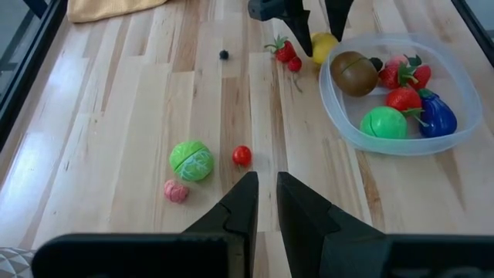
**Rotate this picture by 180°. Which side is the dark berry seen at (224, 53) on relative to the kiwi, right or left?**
right

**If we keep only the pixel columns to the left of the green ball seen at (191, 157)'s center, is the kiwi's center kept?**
no

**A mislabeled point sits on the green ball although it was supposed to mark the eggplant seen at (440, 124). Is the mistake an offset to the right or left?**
left

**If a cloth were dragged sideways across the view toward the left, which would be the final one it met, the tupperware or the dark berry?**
the dark berry

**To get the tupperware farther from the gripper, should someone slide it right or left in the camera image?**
right

